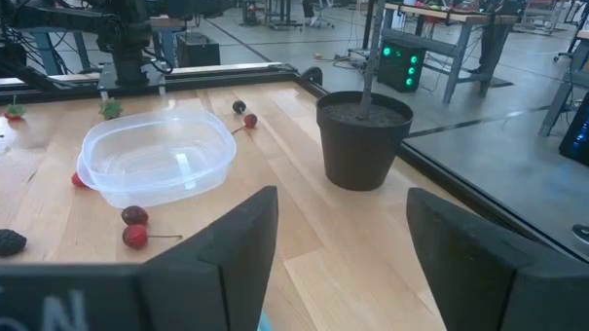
Q1. To slide the red berry at pixel column 134, row 215 away from the centre of the photo, which side of it should I push, left or right?
A1. right

Q2. Should the gripper head right in the camera's view if it wants to get sideways closer to the dark berry at pixel column 11, row 241?
A2. no

Q3. If a tool sweeps the red berry at pixel column 134, row 215 leftward in the camera image, does the red berry at pixel column 134, row 215 get closer to the dark berry at pixel column 11, row 241?
A3. yes

